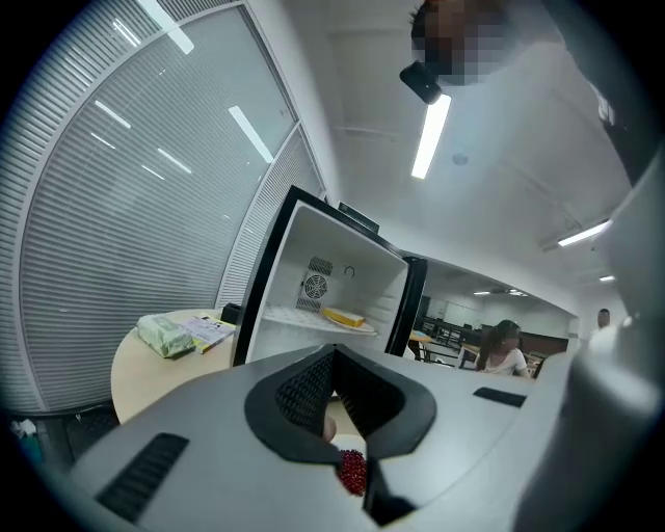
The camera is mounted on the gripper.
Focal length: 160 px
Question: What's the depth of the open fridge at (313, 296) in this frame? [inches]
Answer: 20.8 in

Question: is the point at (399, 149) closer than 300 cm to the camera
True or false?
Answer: true

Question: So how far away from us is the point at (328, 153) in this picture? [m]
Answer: 1.936 m

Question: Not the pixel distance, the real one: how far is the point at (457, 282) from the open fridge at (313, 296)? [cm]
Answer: 506.8 cm

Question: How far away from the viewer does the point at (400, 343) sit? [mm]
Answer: 430 mm

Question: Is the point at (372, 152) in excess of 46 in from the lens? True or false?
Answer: true

